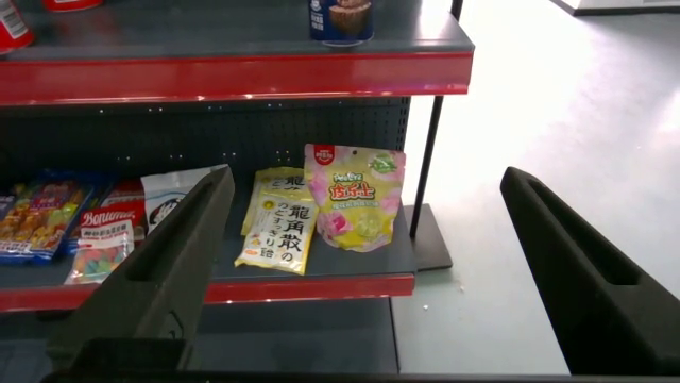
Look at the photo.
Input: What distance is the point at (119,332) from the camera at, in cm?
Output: 6 centimetres
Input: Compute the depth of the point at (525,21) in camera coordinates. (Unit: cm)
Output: 268 centimetres
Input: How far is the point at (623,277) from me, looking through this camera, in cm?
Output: 8 centimetres
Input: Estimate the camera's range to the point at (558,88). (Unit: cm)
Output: 206 centimetres
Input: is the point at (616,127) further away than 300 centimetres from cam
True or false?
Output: false
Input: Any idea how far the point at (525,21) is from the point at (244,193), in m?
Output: 2.82 metres
